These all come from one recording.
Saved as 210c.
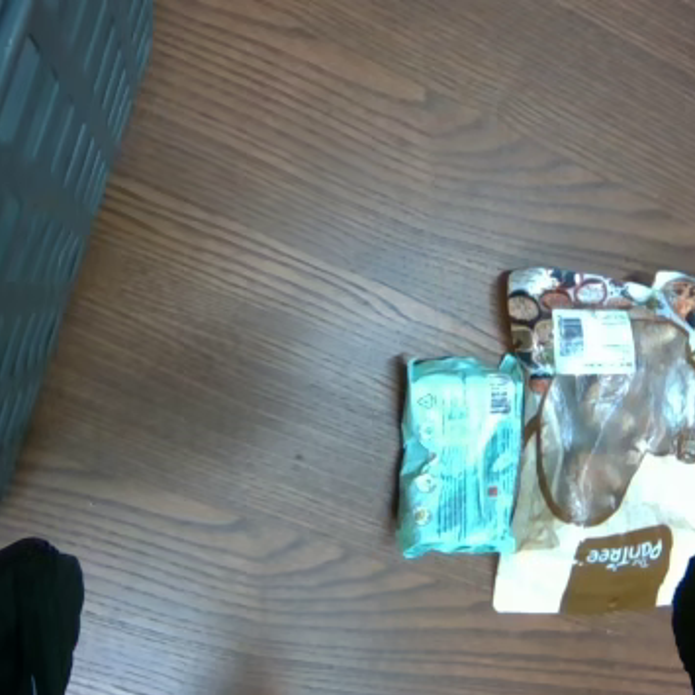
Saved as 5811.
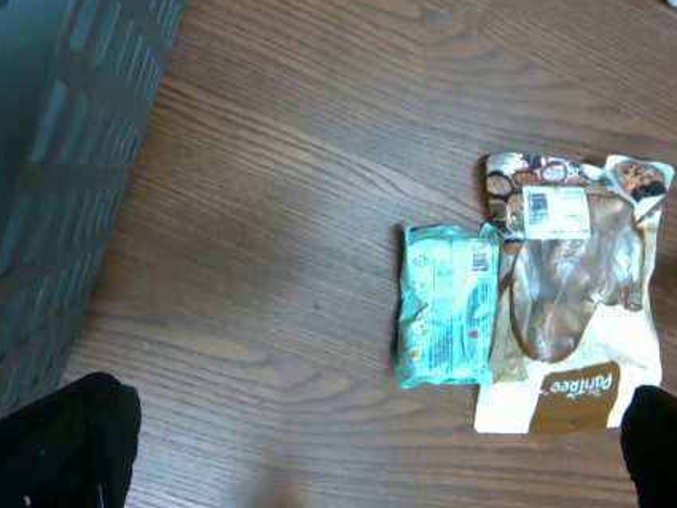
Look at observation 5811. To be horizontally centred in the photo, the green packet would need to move left.
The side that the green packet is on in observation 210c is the right.
